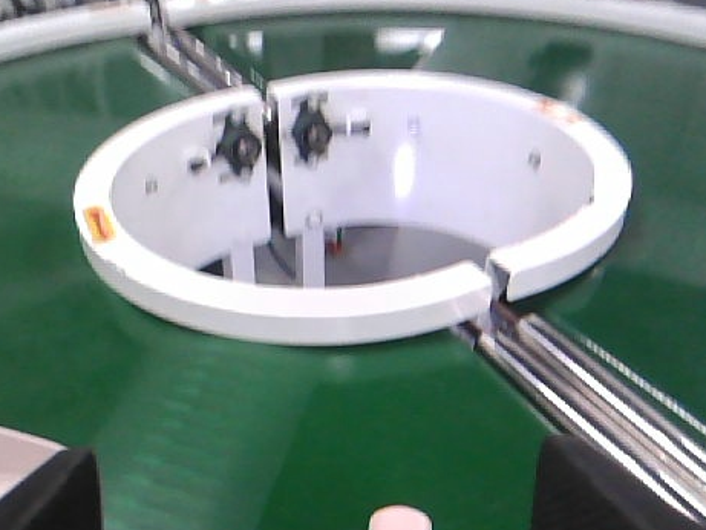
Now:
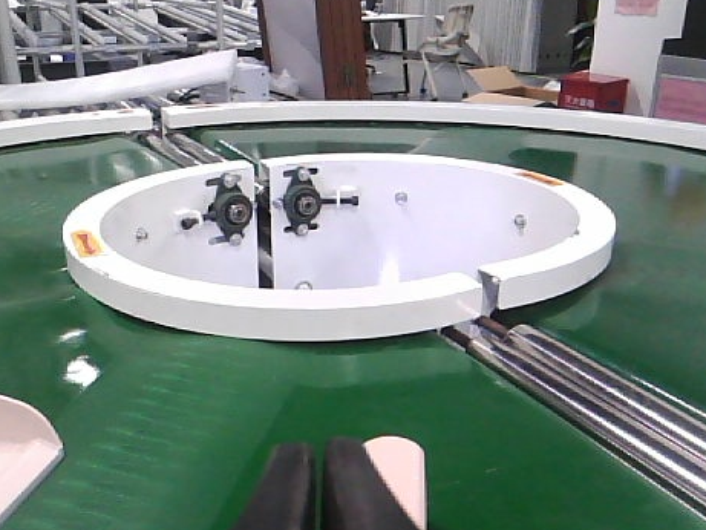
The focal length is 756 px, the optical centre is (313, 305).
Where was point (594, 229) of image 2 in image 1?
[609, 196]
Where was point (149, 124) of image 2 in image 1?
[149, 27]
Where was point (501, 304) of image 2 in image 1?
[510, 294]
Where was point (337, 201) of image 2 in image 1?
[348, 130]
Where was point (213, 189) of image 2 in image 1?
[220, 127]
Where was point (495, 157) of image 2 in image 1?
[510, 64]
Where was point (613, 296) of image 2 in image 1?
[624, 272]
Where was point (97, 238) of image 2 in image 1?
[109, 215]
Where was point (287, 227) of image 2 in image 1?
[296, 159]
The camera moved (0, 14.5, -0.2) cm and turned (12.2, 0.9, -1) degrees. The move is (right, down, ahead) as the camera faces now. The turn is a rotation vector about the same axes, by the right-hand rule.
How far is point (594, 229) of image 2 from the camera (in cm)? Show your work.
Same point in image 1: (609, 196)
Lens distortion: small
Corrected for the turn = (609, 196) rotated by (-12.2, -0.9, 1) degrees = (594, 363)
Disparity in y = 363 - 229 = 134 px
Pixels from centre = 363 - 305 = 58 px
Depth = (focal length * move down - pixels from centre * move ahead) / disparity = (756 * 14.5 - 58 * (-0.2)) / 134 = (10962 - (-11.6)) / 134 = 10973.6 / 134 = 81.9 cm
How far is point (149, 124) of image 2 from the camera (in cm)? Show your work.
Same point in image 1: (149, 27)
Lens distortion: small
Corrected for the turn = (149, 27) rotated by (-12.2, -0.9, 1) degrees = (149, 196)
Disparity in y = 196 - 124 = 72 px
Pixels from centre = 196 - 305 = -109 px
Depth = (focal length * move down - pixels from centre * move ahead) / disparity = (756 * 14.5 - (-109) * (-0.2)) / 72 = (10962 - 21.8) / 72 = 10940.2 / 72 = 151.9 cm
